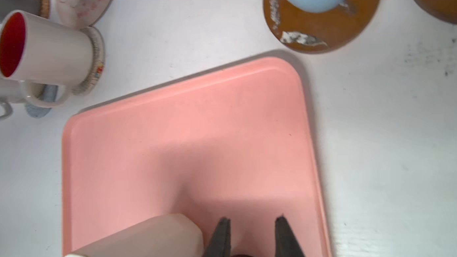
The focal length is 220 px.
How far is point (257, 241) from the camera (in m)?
0.221
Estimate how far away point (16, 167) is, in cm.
42.4
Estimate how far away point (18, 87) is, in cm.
35.7
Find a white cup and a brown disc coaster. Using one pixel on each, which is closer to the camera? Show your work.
White cup: at (45, 52), depth ≈ 28.5 cm
Brown disc coaster: at (311, 33), depth ≈ 20.8 cm
Compare the depths: 20.8 < 28.5
Answer: brown disc coaster
